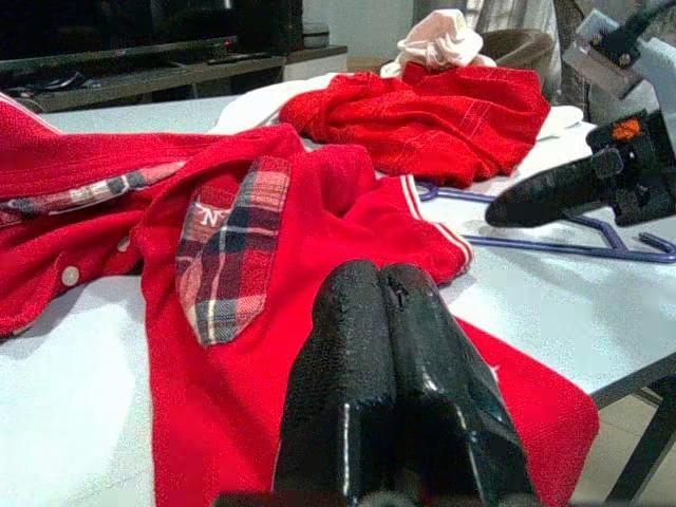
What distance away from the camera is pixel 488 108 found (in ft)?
1.42

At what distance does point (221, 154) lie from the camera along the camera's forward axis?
0.25 m

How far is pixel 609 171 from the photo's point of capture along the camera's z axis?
24.2 centimetres

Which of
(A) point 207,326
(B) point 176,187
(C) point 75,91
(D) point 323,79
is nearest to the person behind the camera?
(A) point 207,326

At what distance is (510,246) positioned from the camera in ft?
0.97

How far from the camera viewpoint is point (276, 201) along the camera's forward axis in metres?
0.22

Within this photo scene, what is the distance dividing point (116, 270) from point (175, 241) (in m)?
0.06

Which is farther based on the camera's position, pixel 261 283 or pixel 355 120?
pixel 355 120

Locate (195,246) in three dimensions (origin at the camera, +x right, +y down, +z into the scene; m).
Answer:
(-0.074, -0.004, 0.221)

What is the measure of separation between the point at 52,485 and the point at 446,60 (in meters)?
0.55

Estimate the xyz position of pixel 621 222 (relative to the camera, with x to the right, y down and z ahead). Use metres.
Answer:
(0.168, -0.020, 0.251)

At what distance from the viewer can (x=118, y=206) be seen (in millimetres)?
267

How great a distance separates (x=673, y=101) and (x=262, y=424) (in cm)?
25.2

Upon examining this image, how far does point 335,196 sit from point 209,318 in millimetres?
129

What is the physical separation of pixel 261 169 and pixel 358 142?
0.780 ft

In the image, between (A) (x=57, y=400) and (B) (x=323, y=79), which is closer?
(A) (x=57, y=400)

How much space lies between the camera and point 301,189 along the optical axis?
0.767 feet

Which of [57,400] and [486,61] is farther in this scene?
[486,61]

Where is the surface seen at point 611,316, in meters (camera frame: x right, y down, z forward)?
(0.151, 0.034, 0.235)

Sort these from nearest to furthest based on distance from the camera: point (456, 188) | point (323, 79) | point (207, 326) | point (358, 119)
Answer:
point (207, 326)
point (456, 188)
point (358, 119)
point (323, 79)

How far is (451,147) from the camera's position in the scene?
40.0cm

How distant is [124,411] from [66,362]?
1.90 inches

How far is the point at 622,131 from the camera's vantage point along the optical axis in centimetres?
24.1
